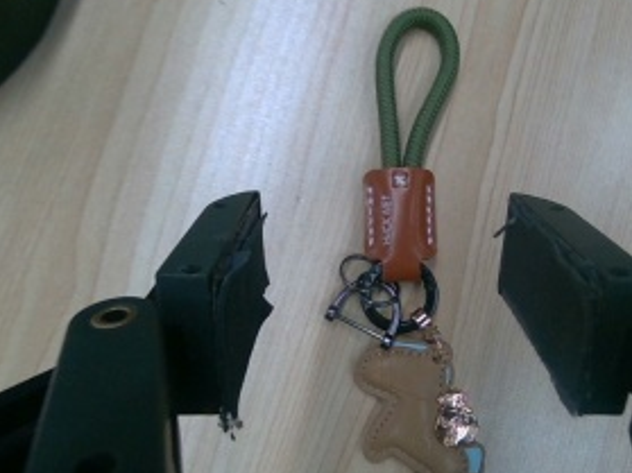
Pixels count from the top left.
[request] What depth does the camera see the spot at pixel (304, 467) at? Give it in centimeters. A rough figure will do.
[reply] 18 cm.
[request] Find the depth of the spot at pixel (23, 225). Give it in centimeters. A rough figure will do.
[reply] 19 cm.
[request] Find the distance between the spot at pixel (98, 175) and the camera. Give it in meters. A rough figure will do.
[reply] 0.19 m.
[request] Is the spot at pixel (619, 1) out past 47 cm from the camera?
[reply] No.
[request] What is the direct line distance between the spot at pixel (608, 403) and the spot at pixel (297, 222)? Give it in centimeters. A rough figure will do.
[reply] 12 cm.
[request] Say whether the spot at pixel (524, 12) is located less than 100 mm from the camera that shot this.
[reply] No.
